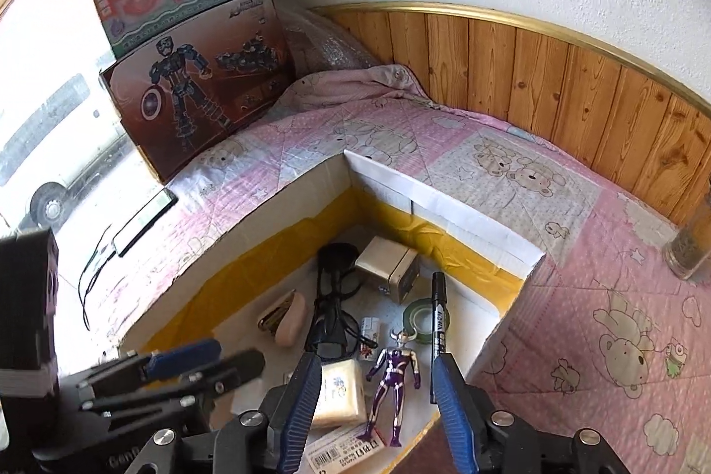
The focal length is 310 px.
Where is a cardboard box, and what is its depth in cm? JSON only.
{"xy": [350, 198], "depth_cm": 33.5}
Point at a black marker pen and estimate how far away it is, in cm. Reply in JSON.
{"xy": [438, 279], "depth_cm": 31.3}
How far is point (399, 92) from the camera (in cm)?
57.4
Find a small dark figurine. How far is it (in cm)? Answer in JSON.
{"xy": [399, 357], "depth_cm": 27.1}
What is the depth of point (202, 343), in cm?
18.9
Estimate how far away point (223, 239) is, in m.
0.250
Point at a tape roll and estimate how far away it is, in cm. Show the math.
Location: (419, 311)
Opposite edges: (417, 299), (417, 342)
Span in the image = 342 - 299 = 43 px
Physical span ≈ 4.5 cm
Depth = focal length · physical span / span in the image = 310 · 4.5 / 43 = 32.4 cm
